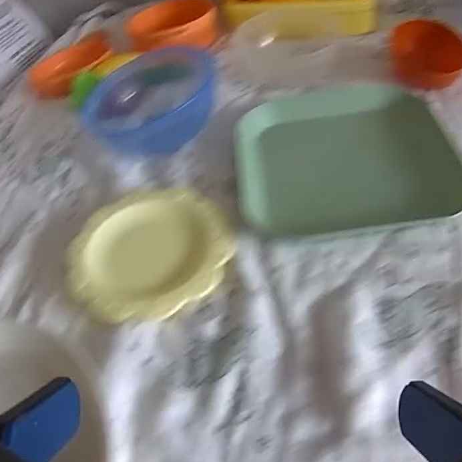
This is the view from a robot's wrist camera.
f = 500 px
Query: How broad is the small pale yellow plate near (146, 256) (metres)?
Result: 0.099 metres
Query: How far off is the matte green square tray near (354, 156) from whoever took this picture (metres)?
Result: 0.320 metres
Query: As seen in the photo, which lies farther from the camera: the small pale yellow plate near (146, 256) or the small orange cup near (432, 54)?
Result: the small orange cup
